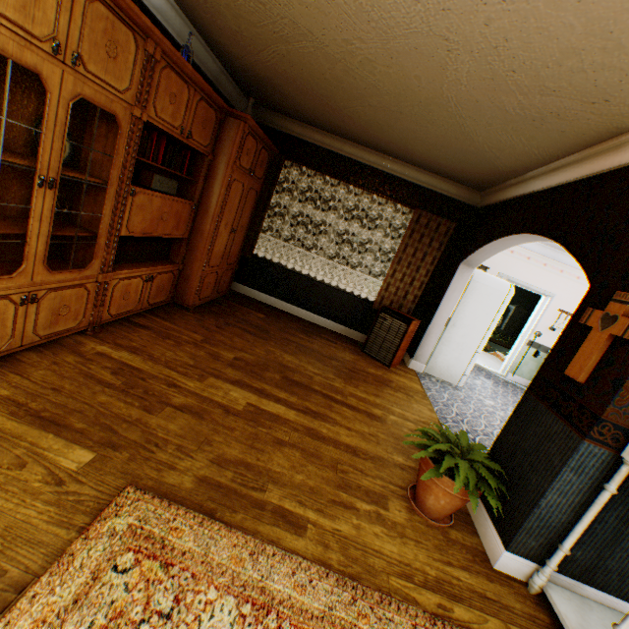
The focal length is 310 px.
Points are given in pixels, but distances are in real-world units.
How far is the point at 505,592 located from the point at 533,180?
4.01 meters

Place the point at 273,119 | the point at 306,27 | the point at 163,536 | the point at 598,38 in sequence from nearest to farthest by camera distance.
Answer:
the point at 163,536 < the point at 598,38 < the point at 306,27 < the point at 273,119

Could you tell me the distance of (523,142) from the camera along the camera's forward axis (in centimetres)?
317

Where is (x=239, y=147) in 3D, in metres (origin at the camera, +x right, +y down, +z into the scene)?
(-0.92, -2.04, 3.86)

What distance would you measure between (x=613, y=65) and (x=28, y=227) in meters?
3.91

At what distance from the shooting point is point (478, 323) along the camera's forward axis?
18.2 feet

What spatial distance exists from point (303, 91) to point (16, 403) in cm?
436

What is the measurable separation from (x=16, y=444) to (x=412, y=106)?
4.27m

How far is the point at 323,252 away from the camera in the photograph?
5.94 metres

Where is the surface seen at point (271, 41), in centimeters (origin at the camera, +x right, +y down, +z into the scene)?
(-43, -273, 315)

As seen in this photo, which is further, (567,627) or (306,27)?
(306,27)

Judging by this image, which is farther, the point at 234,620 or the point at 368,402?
the point at 368,402

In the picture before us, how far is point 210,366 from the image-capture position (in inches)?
129

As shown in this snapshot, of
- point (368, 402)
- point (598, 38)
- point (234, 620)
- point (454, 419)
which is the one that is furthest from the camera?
point (454, 419)

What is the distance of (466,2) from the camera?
1.86 meters

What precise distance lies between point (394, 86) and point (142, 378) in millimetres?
3597

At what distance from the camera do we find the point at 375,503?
233cm

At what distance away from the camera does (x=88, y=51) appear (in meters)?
1.99

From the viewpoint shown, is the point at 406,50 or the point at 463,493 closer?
the point at 463,493

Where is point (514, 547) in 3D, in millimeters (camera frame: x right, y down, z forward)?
(1361, 1589, 2141)

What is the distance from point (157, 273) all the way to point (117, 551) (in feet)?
9.65

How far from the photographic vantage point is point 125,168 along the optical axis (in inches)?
103

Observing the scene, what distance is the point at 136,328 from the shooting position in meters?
3.41
